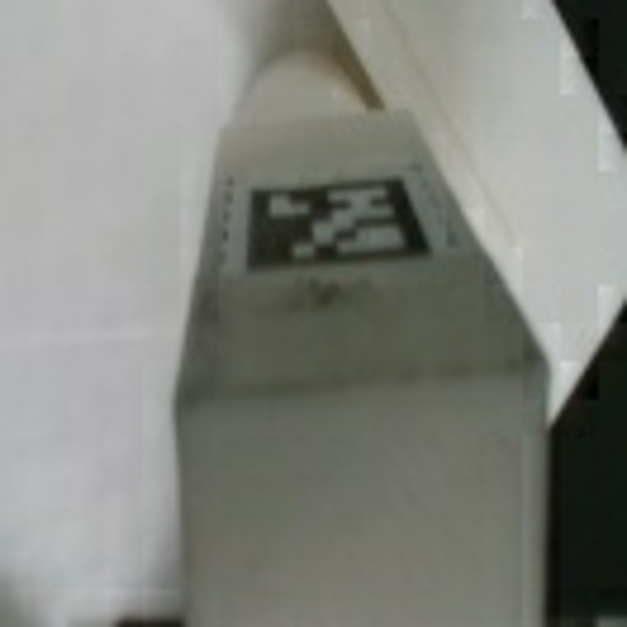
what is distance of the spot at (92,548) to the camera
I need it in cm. The spot at (92,548) sits about 16.5 cm away.
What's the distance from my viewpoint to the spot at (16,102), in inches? I'd say 5.8 in.
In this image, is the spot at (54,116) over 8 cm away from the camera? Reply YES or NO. YES
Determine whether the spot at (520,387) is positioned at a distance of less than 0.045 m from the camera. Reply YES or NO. NO
